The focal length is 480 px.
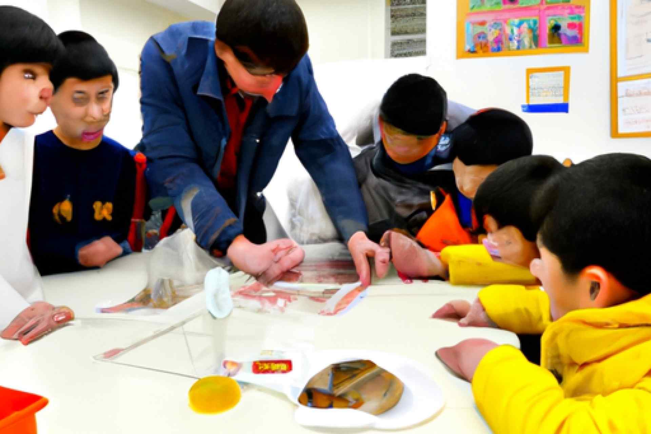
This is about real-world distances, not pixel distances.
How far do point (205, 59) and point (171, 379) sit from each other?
1.72 ft

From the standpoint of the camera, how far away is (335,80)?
1362mm

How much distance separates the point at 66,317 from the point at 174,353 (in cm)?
20

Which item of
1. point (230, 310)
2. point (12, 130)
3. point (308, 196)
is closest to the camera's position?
point (230, 310)

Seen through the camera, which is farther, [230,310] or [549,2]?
[549,2]

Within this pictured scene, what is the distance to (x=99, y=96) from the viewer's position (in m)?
0.80

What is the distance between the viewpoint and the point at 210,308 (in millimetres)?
536

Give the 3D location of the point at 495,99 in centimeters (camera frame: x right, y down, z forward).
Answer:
(48, -33, 135)

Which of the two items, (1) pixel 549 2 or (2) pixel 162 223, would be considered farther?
(1) pixel 549 2

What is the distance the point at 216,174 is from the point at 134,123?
0.34 meters

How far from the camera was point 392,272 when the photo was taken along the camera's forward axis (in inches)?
33.8

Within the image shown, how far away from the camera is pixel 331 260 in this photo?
90cm

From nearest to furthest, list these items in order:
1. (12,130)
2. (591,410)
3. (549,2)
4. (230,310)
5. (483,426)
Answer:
1. (591,410)
2. (483,426)
3. (230,310)
4. (12,130)
5. (549,2)

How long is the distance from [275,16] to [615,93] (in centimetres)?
106

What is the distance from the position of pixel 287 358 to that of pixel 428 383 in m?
0.15

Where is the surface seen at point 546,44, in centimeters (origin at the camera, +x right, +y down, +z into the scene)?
(60, -47, 129)

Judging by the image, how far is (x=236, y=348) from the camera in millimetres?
549

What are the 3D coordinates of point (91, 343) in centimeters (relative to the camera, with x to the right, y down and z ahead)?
(-28, 15, 57)

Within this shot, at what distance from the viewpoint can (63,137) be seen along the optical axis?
0.85 m

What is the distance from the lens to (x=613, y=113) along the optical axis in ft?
4.17

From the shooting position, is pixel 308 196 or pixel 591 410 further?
pixel 308 196

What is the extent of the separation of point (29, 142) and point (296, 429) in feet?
1.95

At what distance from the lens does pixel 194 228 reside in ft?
2.62
